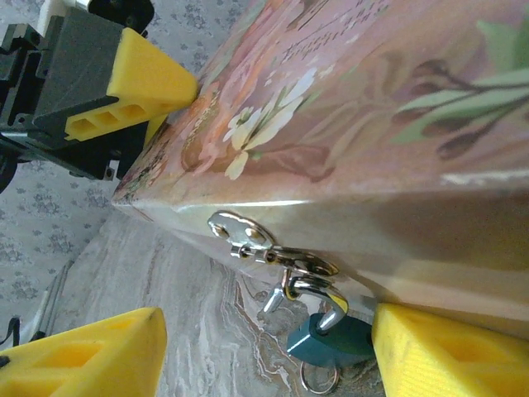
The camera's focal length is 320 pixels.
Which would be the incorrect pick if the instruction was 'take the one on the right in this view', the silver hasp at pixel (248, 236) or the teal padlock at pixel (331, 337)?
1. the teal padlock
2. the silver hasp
2.
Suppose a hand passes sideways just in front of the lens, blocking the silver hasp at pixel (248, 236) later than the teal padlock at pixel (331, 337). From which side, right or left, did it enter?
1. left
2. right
2.
